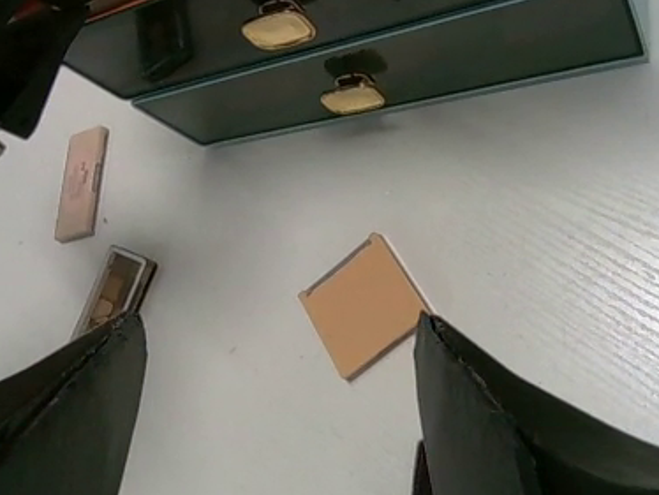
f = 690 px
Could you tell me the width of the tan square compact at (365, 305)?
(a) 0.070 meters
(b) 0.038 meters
(a) 0.070 meters
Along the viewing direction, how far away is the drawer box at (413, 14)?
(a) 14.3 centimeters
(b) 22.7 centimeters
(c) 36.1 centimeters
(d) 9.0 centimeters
(c) 36.1 centimeters
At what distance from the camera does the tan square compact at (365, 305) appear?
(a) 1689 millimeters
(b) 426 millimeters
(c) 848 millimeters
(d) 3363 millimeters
(b) 426 millimeters
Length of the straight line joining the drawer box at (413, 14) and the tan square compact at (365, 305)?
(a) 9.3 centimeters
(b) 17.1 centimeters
(b) 17.1 centimeters
